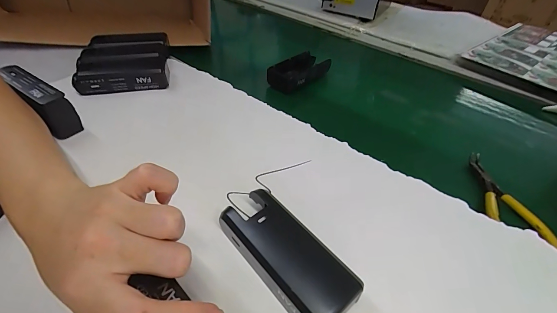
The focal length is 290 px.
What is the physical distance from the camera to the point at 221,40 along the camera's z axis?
1.057m

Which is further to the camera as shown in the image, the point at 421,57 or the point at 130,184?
the point at 421,57

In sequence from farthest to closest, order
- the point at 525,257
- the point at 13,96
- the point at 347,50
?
the point at 347,50 > the point at 13,96 > the point at 525,257

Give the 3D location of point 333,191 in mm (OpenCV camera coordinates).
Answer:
(50, 32, 260)

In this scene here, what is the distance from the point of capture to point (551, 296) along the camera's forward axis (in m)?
0.195

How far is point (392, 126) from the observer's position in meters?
0.374

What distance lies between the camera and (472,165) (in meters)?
0.318

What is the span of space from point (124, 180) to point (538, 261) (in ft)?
0.941

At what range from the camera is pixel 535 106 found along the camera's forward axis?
1.362 ft

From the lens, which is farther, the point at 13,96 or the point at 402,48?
the point at 402,48

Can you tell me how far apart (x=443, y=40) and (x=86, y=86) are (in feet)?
1.951

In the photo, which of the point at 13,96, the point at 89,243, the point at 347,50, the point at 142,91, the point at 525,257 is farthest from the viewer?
the point at 347,50

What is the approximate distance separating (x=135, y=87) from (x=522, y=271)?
16.81 inches

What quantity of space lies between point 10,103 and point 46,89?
5.2cm

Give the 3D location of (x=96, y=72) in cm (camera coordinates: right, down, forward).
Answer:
(-22.6, -10.5, 35.8)

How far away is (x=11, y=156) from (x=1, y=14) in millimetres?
466

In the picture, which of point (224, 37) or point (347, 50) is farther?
point (224, 37)

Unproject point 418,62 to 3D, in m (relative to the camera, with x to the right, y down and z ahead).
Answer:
(0.245, -0.164, 0.502)

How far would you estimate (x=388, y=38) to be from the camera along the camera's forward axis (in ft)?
1.807

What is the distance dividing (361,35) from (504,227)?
44.1cm

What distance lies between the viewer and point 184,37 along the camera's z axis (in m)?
0.592

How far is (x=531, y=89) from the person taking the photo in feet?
1.400

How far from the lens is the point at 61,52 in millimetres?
437
